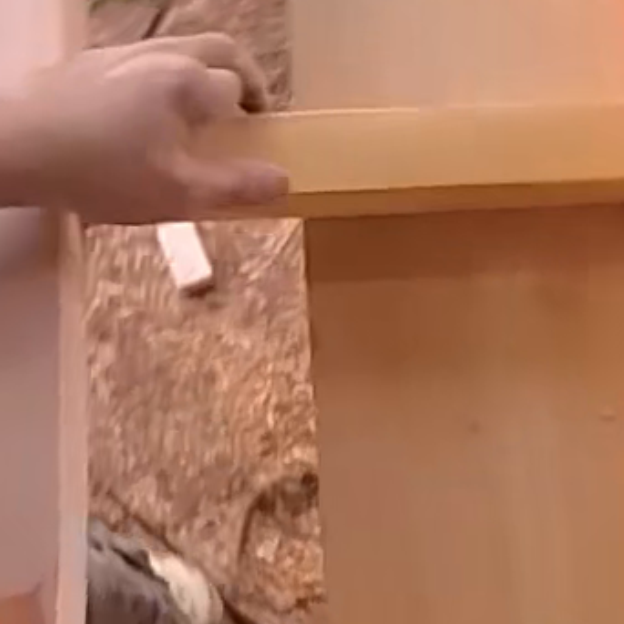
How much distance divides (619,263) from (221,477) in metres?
0.883

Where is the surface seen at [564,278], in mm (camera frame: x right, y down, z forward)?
(143, -19, 618)

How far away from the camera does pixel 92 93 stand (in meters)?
0.507

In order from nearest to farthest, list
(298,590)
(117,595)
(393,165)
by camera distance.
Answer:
1. (393,165)
2. (117,595)
3. (298,590)

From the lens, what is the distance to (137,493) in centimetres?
140.9

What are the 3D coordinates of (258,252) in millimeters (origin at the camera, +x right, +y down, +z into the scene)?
(-73, -81, 1491)

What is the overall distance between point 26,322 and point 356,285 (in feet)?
0.607

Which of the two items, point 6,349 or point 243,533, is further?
point 243,533

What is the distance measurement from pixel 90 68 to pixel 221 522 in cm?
95.6

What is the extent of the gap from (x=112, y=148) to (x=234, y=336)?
0.969 meters

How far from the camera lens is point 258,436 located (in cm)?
143.0

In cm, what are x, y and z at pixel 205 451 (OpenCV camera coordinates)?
(-13.6, 17.8, 142.2)

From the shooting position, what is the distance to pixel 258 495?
1.409 m

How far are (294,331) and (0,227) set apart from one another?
37.17 inches

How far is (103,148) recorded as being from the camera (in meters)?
0.506

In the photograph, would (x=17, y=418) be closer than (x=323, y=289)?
Yes

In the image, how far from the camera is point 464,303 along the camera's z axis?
2.044 ft

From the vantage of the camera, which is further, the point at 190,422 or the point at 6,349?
the point at 190,422

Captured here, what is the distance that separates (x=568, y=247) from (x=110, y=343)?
0.940 metres

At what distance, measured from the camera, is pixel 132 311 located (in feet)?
4.852

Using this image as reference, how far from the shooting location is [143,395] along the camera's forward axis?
4.692 ft

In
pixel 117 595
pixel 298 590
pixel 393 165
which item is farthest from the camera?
pixel 298 590

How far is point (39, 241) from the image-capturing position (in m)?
0.536
